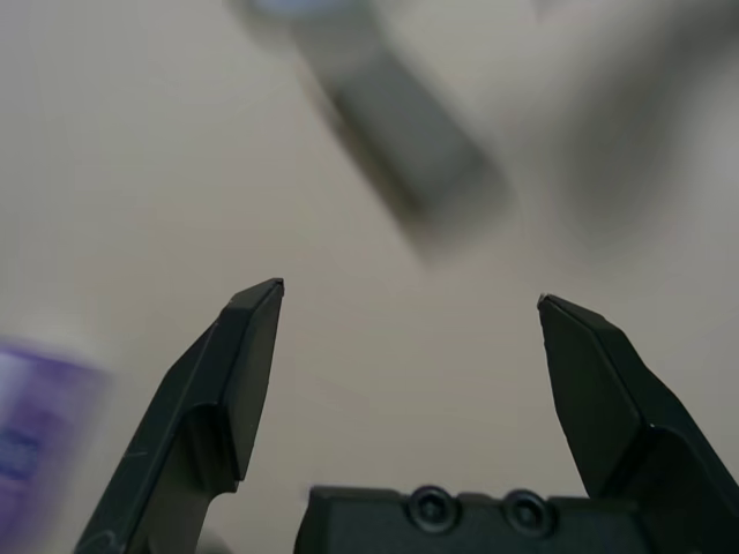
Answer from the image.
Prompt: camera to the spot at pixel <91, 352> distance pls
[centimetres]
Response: 34.7 centimetres

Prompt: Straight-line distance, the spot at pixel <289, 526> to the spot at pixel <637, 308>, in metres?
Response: 0.234 metres

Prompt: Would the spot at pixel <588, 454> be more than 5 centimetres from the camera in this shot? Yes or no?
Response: Yes

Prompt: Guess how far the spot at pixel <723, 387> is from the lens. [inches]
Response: 8.9 inches

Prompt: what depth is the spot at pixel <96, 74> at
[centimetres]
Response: 48.3 centimetres

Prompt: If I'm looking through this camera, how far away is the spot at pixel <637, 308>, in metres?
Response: 0.251 metres

